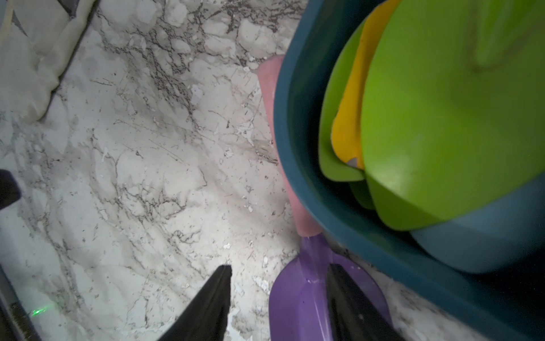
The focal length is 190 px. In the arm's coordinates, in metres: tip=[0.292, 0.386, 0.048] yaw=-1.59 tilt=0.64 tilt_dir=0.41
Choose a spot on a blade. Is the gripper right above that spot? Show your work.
Blade: at (297, 295)
Where the gripper would land: (289, 256)
Error right in the picture ≈ 0.005 m
Error up in the picture ≈ -0.022 m
Picture right, in the arm's axes = (cos(yaw), sin(yaw)) = (cos(-1.59), sin(-1.59)) = (-0.019, -1.000)
Picture up, in the arm's axes = (-sin(yaw), cos(yaw)) = (1.000, -0.019)
Move = error right · picture right + error up · picture up = 0.005 · (-0.019, -1.000) + (-0.022) · (1.000, -0.019) = (-0.022, -0.005) m
Target = tip + move = (0.292, 0.386) + (-0.022, -0.005) = (0.270, 0.381) m
Length of the move = √((-0.022)² + (-0.005)²) = 0.023 m
Lined up (within 0.02 m)? 0.023 ≥ 0.02, so no
